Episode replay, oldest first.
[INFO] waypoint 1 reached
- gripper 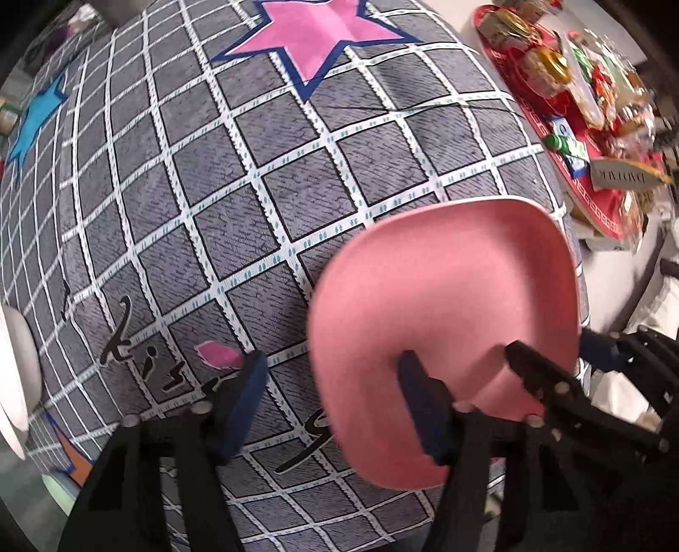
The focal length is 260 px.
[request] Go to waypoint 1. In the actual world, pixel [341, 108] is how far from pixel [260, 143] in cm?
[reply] 5.5cm
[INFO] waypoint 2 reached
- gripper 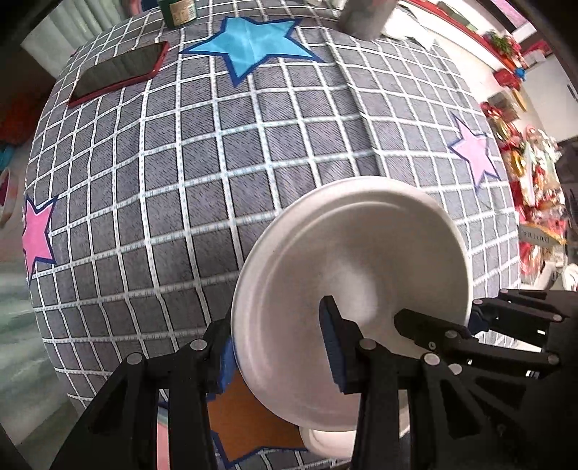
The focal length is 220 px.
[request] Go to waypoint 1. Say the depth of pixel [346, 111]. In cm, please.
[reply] 13.9cm
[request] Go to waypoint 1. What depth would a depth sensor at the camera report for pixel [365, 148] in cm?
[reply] 14.2cm
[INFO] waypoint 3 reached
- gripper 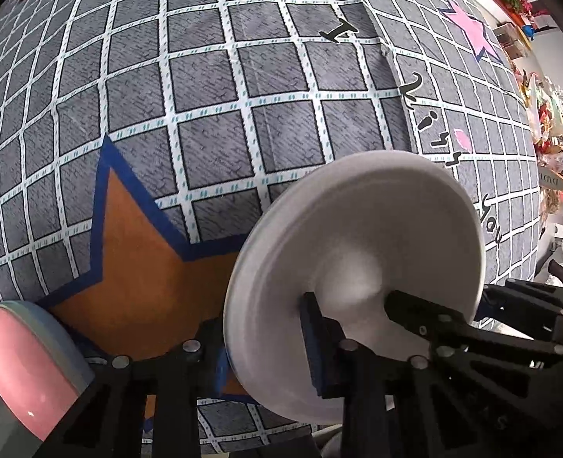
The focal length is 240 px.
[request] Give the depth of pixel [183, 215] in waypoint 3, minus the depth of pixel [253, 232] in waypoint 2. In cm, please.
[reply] 12.6cm
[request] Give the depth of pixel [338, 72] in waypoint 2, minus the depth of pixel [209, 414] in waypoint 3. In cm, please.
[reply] -14.8cm
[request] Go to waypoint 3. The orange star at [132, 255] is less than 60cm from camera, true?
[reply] Yes
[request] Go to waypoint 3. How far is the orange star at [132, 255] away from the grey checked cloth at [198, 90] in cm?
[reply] 29.1cm
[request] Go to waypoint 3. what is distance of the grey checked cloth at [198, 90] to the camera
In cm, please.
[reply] 32.8cm
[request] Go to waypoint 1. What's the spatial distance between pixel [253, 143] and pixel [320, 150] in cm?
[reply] 4.1cm
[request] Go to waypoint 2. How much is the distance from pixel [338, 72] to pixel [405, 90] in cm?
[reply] 11.6cm
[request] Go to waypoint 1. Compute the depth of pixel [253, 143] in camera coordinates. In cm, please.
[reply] 13.7cm
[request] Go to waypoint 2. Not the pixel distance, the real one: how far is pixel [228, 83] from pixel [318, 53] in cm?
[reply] 14.9cm
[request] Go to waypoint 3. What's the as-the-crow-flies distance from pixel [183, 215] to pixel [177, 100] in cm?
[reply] 19.0cm
